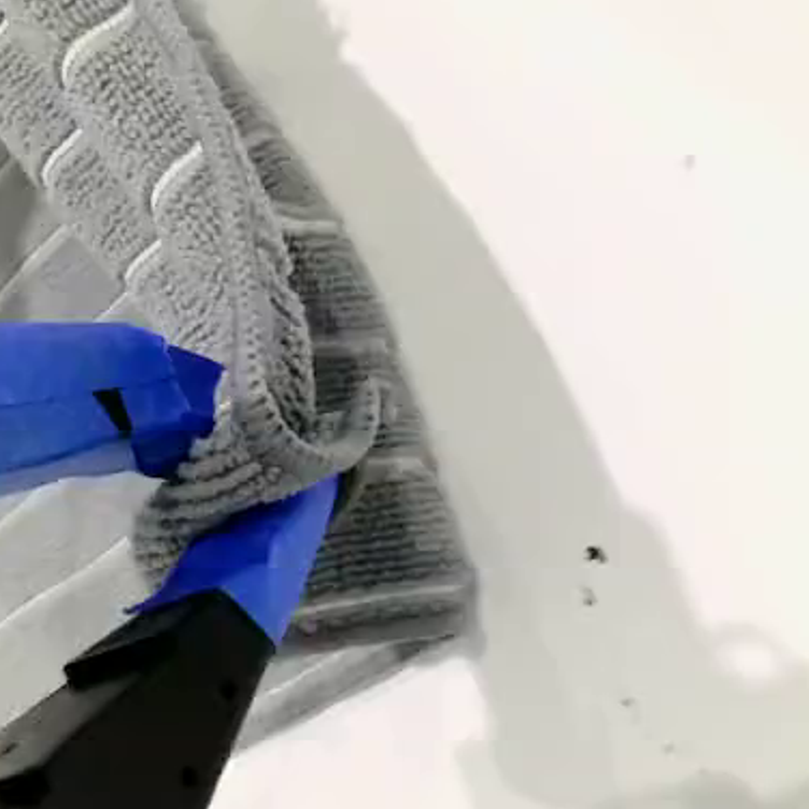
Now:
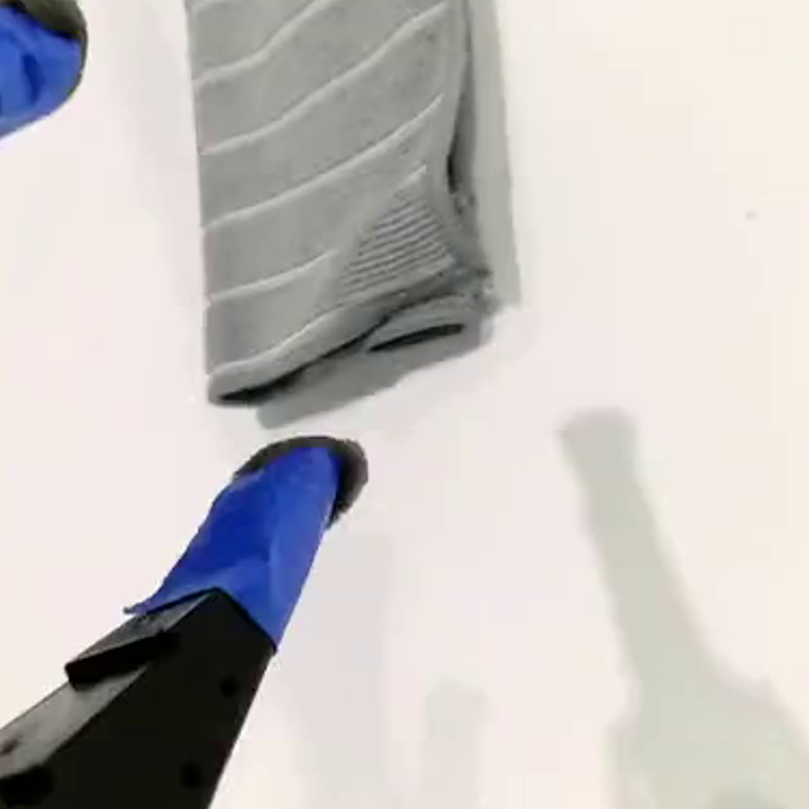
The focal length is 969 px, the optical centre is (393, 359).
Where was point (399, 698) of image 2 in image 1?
out of view
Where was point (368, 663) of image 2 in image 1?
out of view
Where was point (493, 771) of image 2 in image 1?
out of view
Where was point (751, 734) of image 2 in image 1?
out of view
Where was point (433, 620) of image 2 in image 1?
out of view
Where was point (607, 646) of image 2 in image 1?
out of view
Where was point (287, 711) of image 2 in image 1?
out of view
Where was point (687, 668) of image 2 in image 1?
out of view
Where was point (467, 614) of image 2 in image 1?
out of view
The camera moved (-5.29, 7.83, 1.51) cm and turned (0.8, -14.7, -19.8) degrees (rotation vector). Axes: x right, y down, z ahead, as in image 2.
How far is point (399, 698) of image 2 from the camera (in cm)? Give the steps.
Match in image 1: out of view, so can't triangulate
Depth by eye ≈ 25.1 cm
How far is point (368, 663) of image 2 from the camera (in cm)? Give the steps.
Match in image 1: out of view, so can't triangulate
Depth by eye ≈ 25.9 cm
